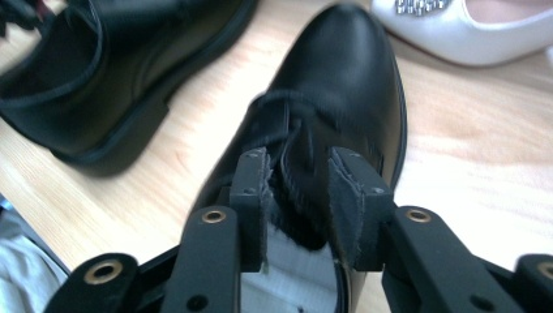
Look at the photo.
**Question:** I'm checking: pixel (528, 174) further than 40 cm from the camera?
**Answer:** no

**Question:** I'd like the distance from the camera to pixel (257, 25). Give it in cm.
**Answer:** about 29.3 cm

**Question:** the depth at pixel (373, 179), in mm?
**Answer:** about 81 mm

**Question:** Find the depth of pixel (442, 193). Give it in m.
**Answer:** about 0.190 m

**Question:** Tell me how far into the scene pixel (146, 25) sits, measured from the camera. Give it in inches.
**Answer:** about 8.4 in

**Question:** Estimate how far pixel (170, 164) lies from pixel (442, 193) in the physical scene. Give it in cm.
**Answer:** about 21.5 cm

